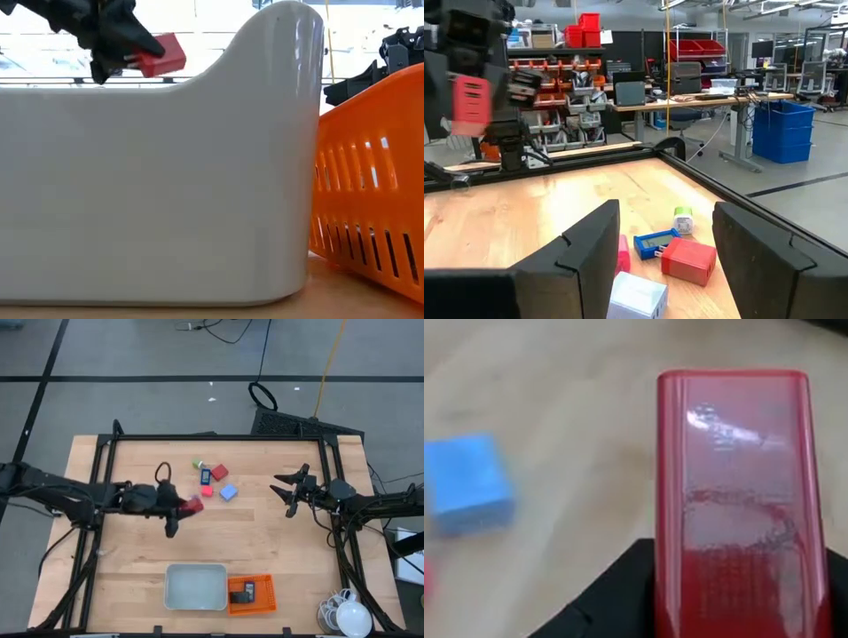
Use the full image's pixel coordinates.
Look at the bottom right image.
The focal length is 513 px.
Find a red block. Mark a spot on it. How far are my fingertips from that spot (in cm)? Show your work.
Where the fingertips would meet: at (721, 556), depth ≈ 11.0 cm
Red block: at (735, 541), depth ≈ 8.2 cm
Forward = object depth - fingertip depth = 8.2 - 11.0 = -2.8 cm
Right of the fingertips ≈ 0.0 cm
Down from the fingertips ≈ -0.7 cm
Total distance = √(forward² + right² + down²) = √((-2.8)² + 0.0² + (-0.7)²) = 2.9 cm
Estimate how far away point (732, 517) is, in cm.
8.3
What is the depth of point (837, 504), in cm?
40.9
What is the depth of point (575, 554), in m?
0.322
